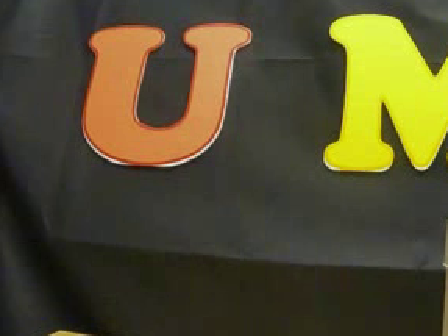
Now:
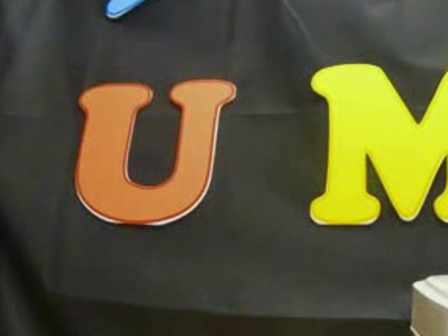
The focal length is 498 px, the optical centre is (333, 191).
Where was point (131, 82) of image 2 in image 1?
[144, 24]
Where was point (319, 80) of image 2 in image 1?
[337, 28]
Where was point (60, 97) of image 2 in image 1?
[69, 38]
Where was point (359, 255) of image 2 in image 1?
[372, 203]
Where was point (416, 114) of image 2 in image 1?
[432, 67]
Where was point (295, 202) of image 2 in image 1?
[309, 147]
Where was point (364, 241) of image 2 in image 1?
[376, 189]
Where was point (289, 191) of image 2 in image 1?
[302, 136]
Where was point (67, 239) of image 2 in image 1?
[71, 181]
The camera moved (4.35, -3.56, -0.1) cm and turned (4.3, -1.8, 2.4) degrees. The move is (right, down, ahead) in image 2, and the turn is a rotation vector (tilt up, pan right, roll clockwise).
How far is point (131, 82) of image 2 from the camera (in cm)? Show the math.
In image 1: (144, 24)
Lens distortion: too large to triangulate
Estimated depth ≈ 85.9 cm
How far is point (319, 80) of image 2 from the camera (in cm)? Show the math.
In image 1: (337, 28)
Lens distortion: too large to triangulate
Estimated depth ≈ 82.3 cm
